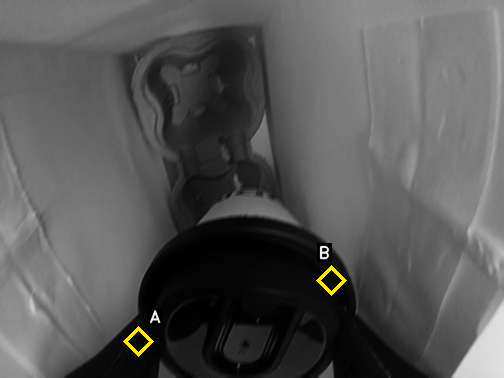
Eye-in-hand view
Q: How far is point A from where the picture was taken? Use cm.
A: About 7.0 cm
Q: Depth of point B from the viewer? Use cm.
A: About 8.9 cm
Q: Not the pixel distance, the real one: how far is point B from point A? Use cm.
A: About 6.9 cm
